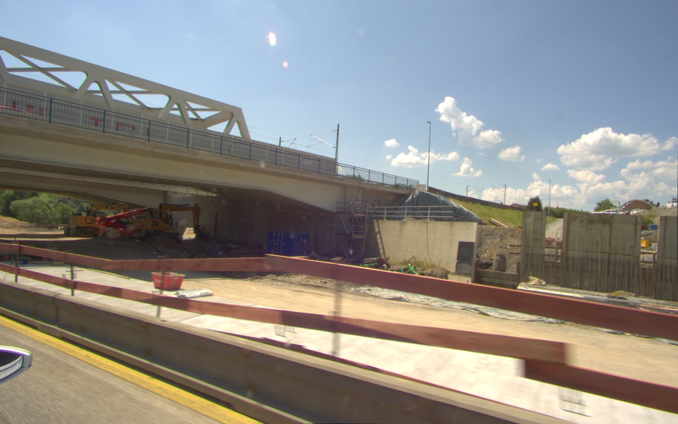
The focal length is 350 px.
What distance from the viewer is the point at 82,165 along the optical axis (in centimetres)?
2004

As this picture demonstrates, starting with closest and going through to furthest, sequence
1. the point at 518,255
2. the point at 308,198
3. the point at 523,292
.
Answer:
the point at 523,292, the point at 518,255, the point at 308,198

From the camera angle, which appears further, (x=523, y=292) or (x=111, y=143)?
(x=523, y=292)

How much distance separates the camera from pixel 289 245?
28.6 metres

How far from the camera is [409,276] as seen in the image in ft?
83.8

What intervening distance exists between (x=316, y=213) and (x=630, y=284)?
25761 millimetres

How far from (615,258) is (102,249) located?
117ft

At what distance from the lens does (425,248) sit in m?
28.3

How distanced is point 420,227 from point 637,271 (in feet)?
46.7

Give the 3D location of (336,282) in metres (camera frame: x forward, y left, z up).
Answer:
(19.18, 0.17, -3.42)

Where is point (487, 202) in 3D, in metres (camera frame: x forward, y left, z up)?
(56.32, -23.99, 2.47)

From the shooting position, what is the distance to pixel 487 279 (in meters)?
26.6

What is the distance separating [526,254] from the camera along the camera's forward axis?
994 inches

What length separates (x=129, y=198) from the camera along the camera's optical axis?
4811cm

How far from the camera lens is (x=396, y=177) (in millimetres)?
39209

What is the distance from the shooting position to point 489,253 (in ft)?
102

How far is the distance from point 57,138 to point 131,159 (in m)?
3.97

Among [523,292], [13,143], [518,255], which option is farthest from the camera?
[518,255]

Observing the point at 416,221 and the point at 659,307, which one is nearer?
the point at 659,307

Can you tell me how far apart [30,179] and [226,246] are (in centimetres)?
2612

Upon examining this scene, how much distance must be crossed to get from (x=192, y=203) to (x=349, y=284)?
116ft

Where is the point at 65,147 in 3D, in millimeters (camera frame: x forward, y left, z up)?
(19457, 15360, 3835)
